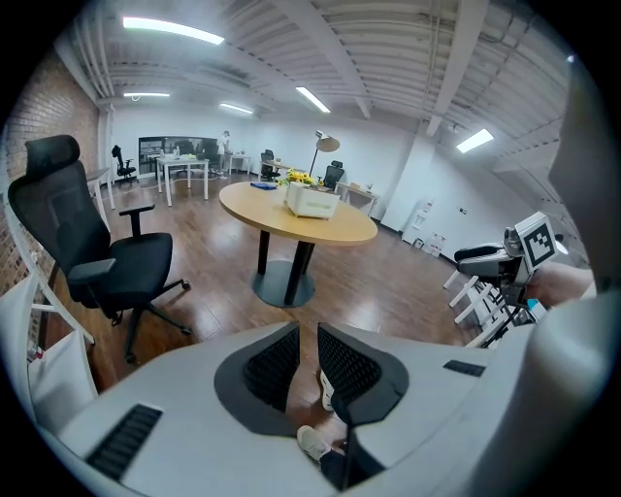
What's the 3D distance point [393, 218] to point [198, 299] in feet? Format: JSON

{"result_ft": 13.1}

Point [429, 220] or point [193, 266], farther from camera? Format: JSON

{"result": "point [429, 220]"}

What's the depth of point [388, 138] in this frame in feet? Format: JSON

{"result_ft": 9.3}

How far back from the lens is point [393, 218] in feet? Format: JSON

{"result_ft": 11.1}

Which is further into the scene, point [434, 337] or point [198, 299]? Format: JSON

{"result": "point [434, 337]"}

